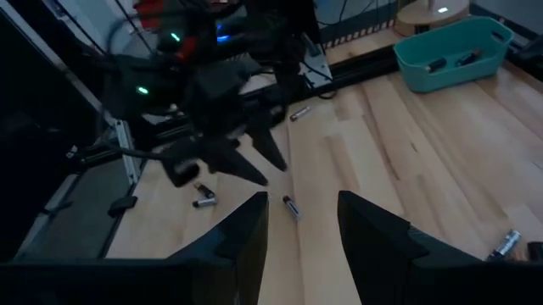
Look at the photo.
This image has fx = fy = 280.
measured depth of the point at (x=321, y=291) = 302 millimetres
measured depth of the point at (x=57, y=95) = 2342 millimetres
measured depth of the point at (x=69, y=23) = 489 millimetres
